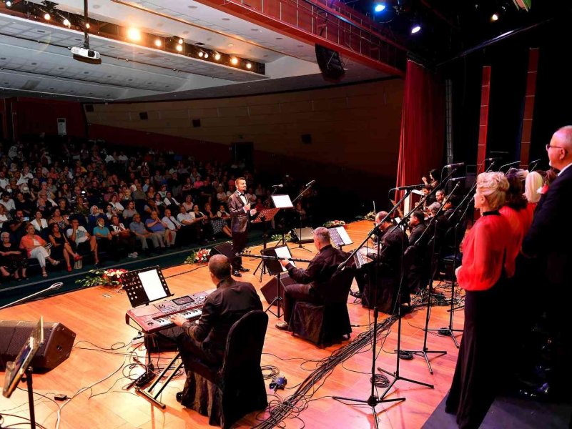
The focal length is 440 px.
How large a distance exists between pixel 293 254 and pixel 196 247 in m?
2.34

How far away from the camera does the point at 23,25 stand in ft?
26.3

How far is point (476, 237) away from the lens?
2524 mm

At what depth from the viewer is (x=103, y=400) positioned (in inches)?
133

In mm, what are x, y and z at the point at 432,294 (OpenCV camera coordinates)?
(1836, 996, 5540)

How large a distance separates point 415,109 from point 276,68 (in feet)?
12.9

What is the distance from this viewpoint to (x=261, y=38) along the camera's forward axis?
8.67m

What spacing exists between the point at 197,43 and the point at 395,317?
25.4 ft

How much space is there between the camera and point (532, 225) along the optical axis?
2607 millimetres

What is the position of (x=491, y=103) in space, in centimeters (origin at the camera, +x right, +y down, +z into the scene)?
(434, -235, 935)

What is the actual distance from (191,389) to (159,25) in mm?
7490

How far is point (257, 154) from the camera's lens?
1547 cm

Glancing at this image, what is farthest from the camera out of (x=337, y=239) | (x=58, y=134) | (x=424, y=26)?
(x=58, y=134)

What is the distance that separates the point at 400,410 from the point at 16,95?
1796 centimetres

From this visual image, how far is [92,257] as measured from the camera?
796 cm

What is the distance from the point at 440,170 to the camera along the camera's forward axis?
10.8 meters

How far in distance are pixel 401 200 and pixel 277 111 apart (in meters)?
11.0

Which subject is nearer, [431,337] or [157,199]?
[431,337]

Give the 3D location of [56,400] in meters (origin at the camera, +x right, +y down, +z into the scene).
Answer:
(-1.76, 1.42, 3.40)

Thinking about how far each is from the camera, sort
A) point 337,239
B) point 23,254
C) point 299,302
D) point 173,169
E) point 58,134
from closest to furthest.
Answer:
point 299,302 < point 337,239 < point 23,254 < point 173,169 < point 58,134

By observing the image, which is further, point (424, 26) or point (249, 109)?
point (249, 109)

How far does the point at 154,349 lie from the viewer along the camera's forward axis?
414 centimetres
